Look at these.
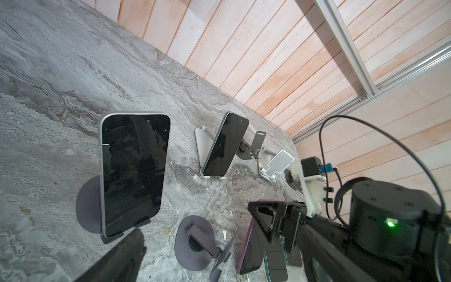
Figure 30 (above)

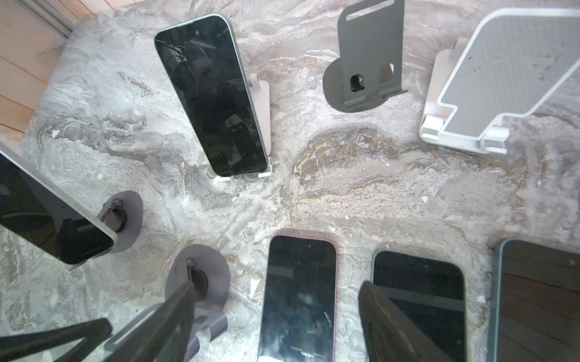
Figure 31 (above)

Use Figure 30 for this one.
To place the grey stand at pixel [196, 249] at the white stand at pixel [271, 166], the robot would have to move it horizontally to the right in the image.
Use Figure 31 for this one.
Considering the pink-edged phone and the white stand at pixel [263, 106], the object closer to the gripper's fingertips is the pink-edged phone.
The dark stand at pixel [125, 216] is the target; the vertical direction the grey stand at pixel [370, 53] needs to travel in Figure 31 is down.
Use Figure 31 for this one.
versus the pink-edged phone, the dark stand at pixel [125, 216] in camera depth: farther
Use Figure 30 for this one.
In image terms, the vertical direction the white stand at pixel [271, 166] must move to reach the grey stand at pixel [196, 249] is down.
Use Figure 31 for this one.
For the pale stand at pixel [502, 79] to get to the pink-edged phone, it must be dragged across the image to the left.
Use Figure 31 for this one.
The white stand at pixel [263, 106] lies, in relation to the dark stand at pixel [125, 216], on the right side of it in the image.
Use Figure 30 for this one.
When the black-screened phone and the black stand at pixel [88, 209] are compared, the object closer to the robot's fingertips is the black-screened phone.
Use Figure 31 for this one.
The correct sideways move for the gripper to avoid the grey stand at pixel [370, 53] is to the left.
